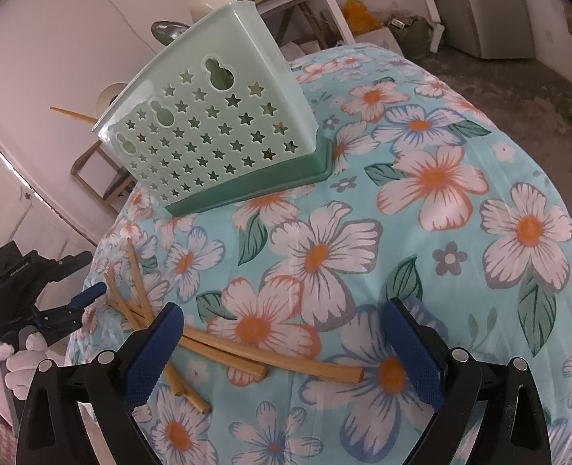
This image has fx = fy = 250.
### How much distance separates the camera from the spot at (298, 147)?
It's roughly 167 millimetres from the lens.

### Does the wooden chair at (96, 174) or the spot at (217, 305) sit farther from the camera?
The farther one is the wooden chair at (96, 174).

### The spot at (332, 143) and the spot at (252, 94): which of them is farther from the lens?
Looks like the spot at (332, 143).

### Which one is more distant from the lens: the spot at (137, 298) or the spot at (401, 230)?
The spot at (137, 298) is further.

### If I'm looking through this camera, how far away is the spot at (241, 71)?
I'd say 125 millimetres.

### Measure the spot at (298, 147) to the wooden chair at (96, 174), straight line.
That's roughly 1682 millimetres.

